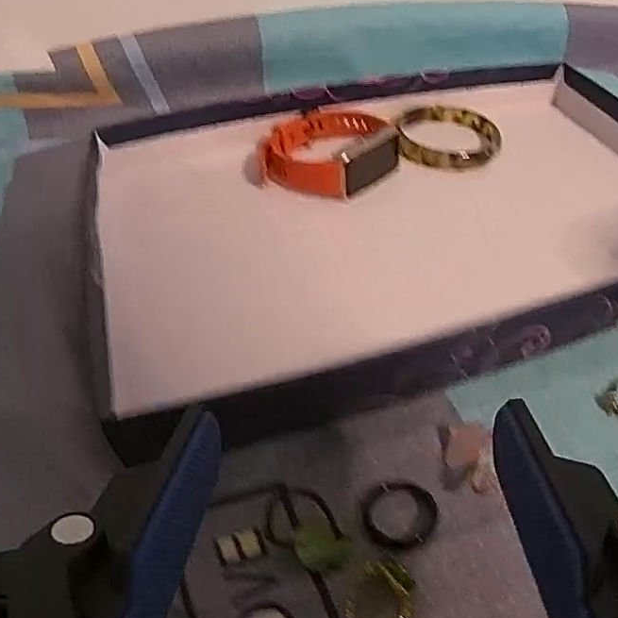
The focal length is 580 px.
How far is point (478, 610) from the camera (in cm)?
13.9
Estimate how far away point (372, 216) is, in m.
0.268
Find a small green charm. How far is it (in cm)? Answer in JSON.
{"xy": [320, 545], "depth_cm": 14.9}
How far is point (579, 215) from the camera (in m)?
0.275
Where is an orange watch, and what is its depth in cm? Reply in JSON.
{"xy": [373, 158], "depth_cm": 27.6}
